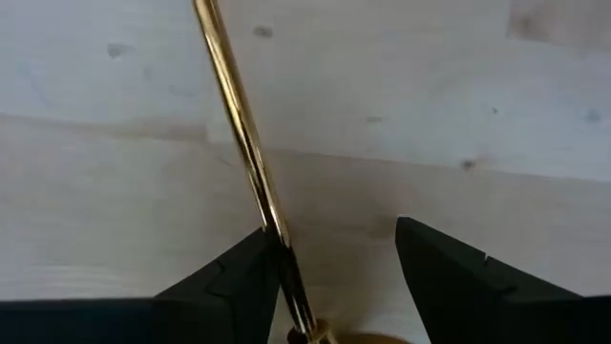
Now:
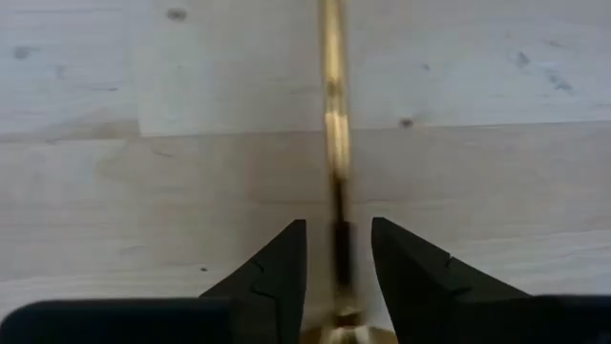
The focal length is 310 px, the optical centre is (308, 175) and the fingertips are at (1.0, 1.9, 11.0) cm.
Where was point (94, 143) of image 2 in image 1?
[162, 143]
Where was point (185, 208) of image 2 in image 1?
[233, 218]
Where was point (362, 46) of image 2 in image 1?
[434, 84]
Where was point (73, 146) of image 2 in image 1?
[142, 143]
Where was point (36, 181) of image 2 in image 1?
[101, 171]
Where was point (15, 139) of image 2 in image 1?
[91, 130]
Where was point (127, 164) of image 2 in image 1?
[188, 167]
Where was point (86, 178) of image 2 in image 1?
[147, 175]
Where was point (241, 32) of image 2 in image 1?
[320, 56]
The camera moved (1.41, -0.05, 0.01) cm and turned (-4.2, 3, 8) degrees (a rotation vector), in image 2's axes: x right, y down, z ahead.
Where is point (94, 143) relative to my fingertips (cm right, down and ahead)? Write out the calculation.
Match in image 1: (162, 143)
Lens distortion: small
Corrected for the turn = (162, 143) rotated by (4.2, -3, -8) degrees = (136, 141)
Shift in x = 136 - 94 = 42 px
Pixels from centre = 136 - 308 = -172 px
Depth = (focal length × move right - pixels from centre × move ahead) / shift = (310 × 1.41 - (-172) × 0.01) / 42 = (437.1 - (-1.72)) / 42 = 438.82 / 42 = 10.4 cm
Right of the camera = (x - centre x) × depth / focal length = (94 - 308) × 10.4 / 310 = -7.2 cm
Down from the camera = (y - centre y) × depth / focal length = (143 - 175) × 10.4 / 310 = -1.1 cm
From the fingertips = (right, down, depth) - fingertips = (-7.2, -1.1, 10.4) - (1.0, 1.9, 11.0) = (-8.2, -3.0, -0.6) cm
Between the fingers? no
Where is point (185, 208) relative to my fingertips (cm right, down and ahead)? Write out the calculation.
Match in image 1: (233, 218)
Lens distortion: small
Corrected for the turn = (233, 218) rotated by (4.2, -3, -8) degrees = (222, 207)
Shift in x = 222 - 185 = 37 px
Pixels from centre = 222 - 308 = -86 px
Depth = (focal length × move right - pixels from centre × move ahead) / shift = (310 × 1.41 - (-86) × 0.01) / 37 = (437.1 - (-0.86)) / 37 = 437.96 / 37 = 11.8 cm
Right of the camera = (x - centre x) × depth / focal length = (185 - 308) × 11.8 / 310 = -4.7 cm
Down from the camera = (y - centre y) × depth / focal length = (208 - 175) × 11.8 / 310 = 1.3 cm
From the fingertips = (right, down, depth) - fingertips = (-4.7, 1.3, 11.8) - (1.0, 1.9, 11.0) = (-5.7, -0.6, 0.8) cm
Between the fingers? no
